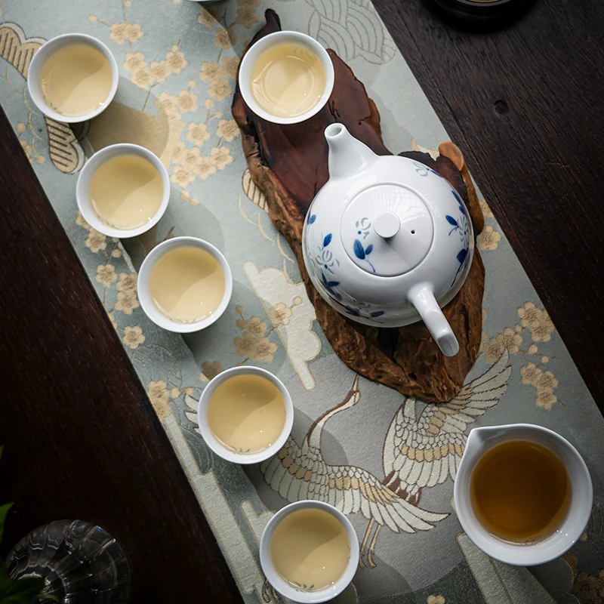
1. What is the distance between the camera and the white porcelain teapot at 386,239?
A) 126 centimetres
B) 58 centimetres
B)
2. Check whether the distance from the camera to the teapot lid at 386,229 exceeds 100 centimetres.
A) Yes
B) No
B)
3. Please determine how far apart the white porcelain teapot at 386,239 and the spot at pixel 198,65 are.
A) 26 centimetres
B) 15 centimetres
A)
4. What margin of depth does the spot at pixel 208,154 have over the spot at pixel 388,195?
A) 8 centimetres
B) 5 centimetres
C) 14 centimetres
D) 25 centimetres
C)
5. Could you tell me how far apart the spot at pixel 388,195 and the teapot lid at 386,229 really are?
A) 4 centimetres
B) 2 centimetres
A)
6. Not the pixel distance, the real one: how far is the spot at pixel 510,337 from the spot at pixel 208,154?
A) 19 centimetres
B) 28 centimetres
B)
